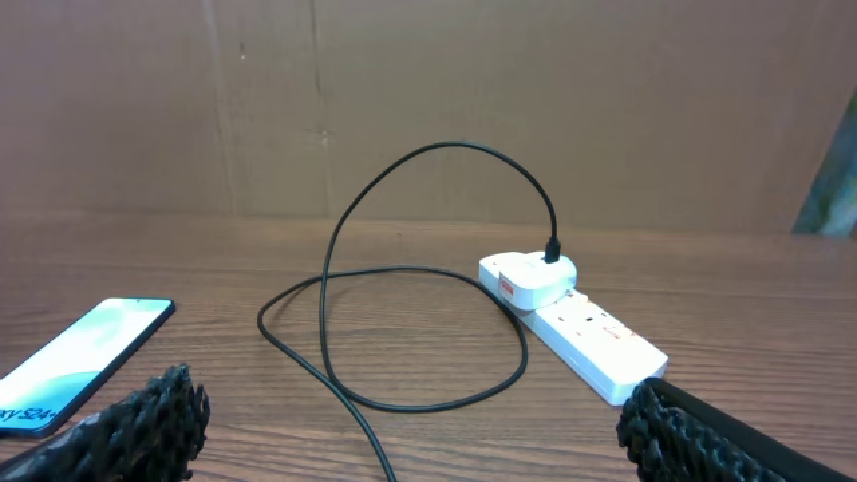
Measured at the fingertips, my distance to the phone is 375 millimeters.
